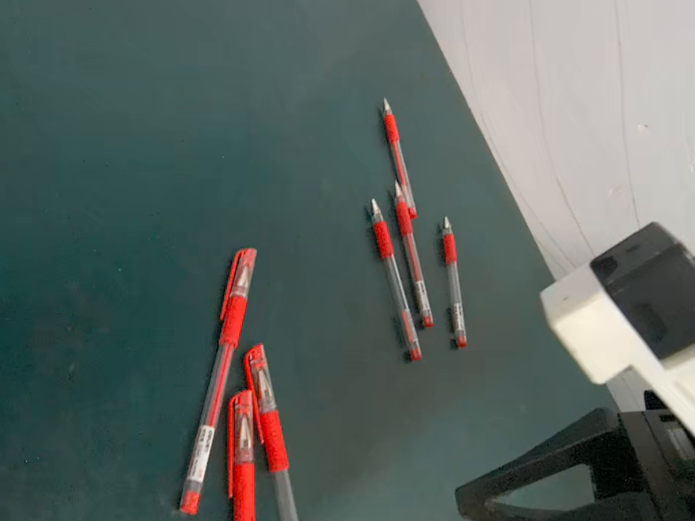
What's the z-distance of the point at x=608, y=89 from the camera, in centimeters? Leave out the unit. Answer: 68
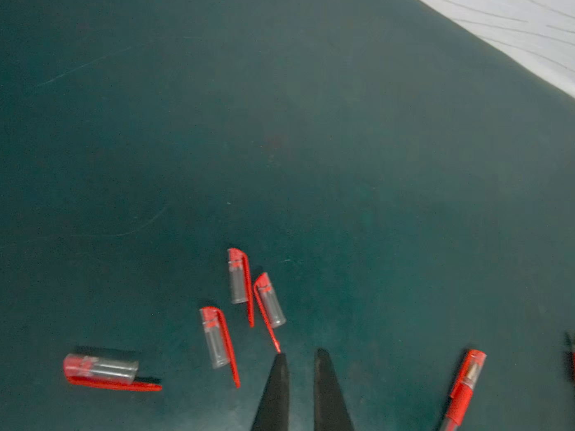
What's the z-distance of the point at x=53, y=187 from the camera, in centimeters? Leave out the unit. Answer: 17
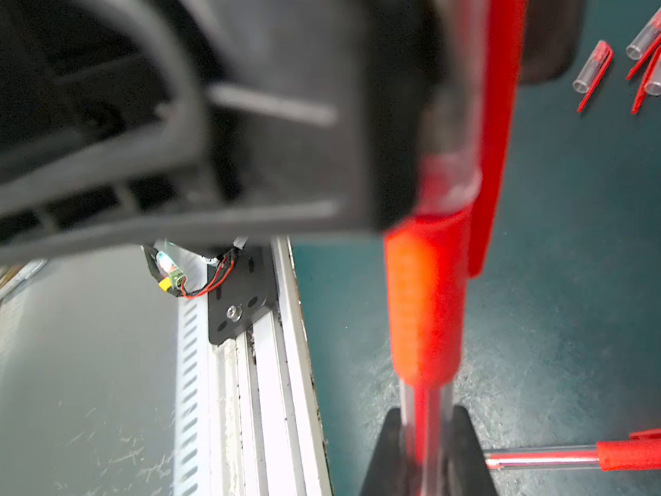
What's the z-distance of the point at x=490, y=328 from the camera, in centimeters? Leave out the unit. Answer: 22
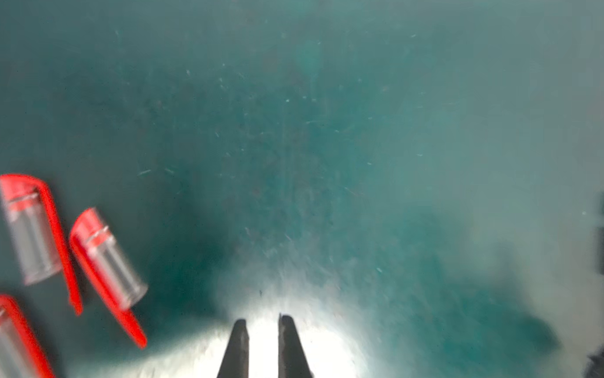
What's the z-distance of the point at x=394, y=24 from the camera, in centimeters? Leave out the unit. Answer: 15
